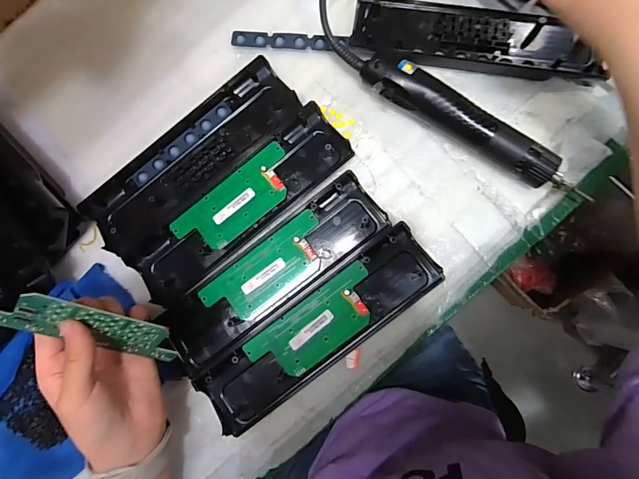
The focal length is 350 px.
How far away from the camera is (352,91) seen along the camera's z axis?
363mm

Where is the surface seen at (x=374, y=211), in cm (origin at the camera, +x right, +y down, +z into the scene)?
(5.3, -2.7, 33.9)

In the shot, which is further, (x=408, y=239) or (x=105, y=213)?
(x=105, y=213)

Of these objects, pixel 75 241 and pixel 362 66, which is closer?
pixel 362 66

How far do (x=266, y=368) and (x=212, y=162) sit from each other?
0.21 meters

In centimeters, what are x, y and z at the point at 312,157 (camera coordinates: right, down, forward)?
(-0.7, -8.4, 35.5)

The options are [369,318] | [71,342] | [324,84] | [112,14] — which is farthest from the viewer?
[112,14]

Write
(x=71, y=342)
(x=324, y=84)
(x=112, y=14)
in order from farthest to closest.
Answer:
(x=112, y=14), (x=324, y=84), (x=71, y=342)

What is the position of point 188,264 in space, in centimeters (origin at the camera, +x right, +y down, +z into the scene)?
(-13.2, 2.5, 35.1)

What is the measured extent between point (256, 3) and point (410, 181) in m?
0.26

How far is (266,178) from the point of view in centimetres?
34.8

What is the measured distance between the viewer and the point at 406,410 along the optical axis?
43.5cm

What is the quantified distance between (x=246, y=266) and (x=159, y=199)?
0.12 metres

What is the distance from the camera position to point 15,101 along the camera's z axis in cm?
40.3

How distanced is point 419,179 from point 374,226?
66mm

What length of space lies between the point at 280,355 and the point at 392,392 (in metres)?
0.22

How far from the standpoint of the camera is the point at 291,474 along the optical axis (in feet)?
1.60

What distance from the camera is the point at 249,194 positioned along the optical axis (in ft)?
1.15

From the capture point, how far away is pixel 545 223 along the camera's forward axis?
333 mm

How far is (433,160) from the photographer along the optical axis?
0.35 metres

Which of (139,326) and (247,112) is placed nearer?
(139,326)

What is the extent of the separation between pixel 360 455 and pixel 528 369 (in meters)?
0.76

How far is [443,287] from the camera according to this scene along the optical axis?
0.33 meters
